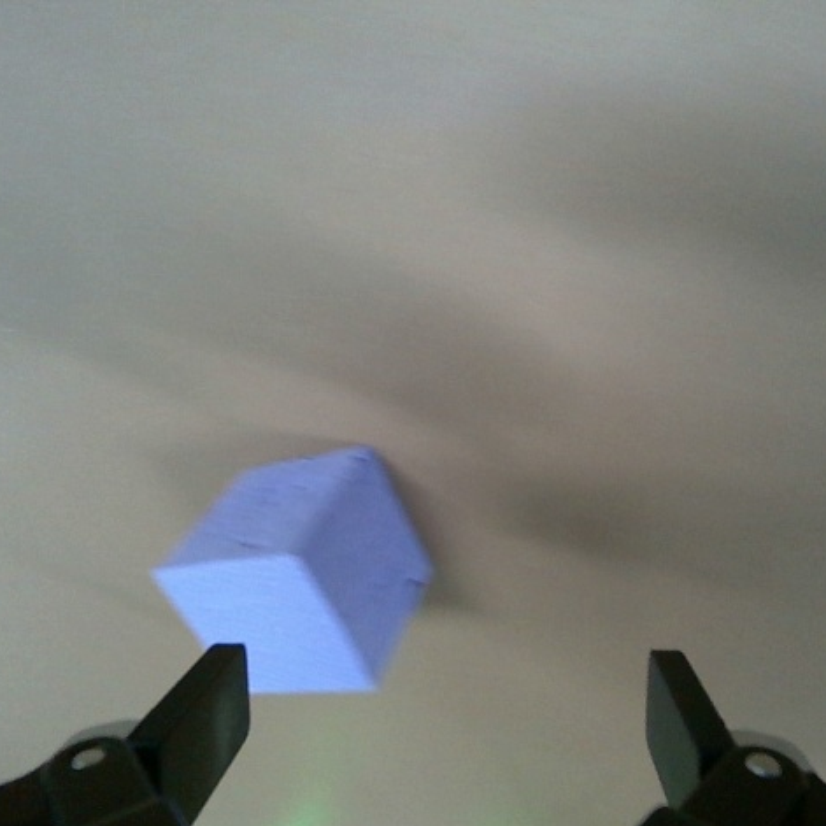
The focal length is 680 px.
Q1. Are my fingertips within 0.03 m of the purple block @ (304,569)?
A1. no

